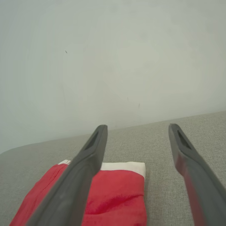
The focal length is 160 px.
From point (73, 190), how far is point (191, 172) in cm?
5.4

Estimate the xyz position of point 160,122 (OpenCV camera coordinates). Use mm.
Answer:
(126, 25, 392)

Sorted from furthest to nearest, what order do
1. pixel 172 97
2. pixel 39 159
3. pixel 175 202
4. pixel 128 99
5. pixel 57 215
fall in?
pixel 128 99, pixel 172 97, pixel 39 159, pixel 175 202, pixel 57 215

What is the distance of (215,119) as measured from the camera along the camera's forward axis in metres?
0.307

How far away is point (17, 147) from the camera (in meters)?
0.635

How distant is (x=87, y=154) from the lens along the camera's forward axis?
8.5cm

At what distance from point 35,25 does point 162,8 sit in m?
0.405

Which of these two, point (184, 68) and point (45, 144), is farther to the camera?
point (45, 144)

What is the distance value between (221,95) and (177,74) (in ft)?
0.518

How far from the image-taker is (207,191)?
0.179ft

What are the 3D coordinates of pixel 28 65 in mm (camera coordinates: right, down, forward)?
(-303, -171, 632)

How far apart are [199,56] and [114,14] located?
27.5 cm

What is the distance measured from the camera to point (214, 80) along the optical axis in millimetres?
432

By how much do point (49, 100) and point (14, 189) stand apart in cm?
38.3

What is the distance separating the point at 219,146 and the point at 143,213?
6.72 inches

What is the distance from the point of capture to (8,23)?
0.590m

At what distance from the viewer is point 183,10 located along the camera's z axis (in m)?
0.399

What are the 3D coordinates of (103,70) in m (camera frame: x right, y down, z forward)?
(-0.031, -0.142, 0.543)

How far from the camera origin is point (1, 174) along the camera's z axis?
1.477 ft

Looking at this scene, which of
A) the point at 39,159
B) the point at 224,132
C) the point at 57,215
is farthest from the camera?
the point at 39,159

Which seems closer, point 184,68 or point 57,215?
point 57,215

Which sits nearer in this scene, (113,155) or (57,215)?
(57,215)

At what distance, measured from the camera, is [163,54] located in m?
0.458
